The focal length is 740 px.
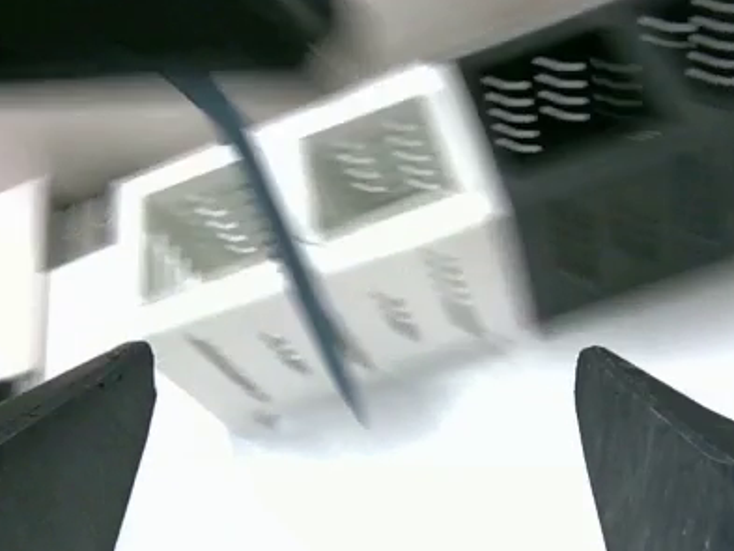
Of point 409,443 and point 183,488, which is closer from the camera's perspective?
point 409,443

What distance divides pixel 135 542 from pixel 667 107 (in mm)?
371

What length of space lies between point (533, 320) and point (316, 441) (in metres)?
0.144

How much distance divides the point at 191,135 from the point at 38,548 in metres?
0.559

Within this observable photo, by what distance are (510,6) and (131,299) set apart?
1.309 feet

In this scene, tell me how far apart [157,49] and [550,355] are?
1.059 ft

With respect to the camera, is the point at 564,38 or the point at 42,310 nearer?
the point at 564,38

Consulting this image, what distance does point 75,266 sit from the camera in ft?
1.869

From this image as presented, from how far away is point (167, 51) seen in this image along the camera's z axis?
13.9cm

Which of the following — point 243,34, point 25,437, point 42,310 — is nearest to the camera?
point 25,437

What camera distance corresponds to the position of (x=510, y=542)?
1.211ft

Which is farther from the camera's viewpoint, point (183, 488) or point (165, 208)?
point (183, 488)

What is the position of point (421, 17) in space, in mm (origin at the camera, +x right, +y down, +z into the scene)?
(43, -206, 581)

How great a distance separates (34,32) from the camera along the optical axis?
0.460 ft

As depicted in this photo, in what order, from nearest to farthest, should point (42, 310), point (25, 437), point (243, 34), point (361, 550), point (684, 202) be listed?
point (25, 437) → point (243, 34) → point (684, 202) → point (361, 550) → point (42, 310)

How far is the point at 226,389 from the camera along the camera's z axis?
397mm

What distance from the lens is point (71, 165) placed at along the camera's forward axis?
0.632m

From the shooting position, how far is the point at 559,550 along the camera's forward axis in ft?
1.181

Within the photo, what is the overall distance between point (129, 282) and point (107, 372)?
24.3 centimetres

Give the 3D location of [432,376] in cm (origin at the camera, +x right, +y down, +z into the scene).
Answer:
(3.8, 5.9, 42.9)

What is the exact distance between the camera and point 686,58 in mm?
380

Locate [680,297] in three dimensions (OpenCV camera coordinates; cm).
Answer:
(17.7, 1.3, 40.6)

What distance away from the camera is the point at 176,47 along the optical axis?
5.43 inches
